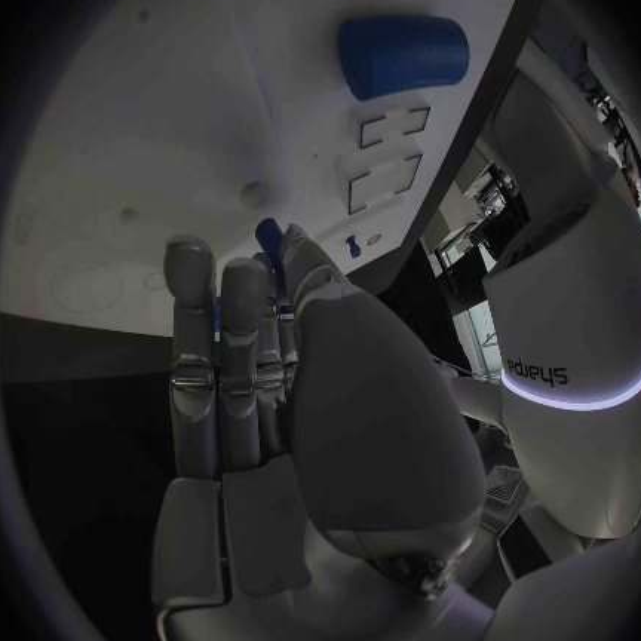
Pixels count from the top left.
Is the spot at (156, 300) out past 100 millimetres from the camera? Yep.
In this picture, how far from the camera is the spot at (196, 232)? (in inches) ~4.2 inches.
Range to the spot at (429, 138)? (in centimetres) ~13.5 centimetres.
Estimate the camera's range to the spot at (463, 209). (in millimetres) ~1240 millimetres.
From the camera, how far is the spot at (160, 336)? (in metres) ~0.208 metres.
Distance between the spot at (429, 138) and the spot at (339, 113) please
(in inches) ~3.9 inches.
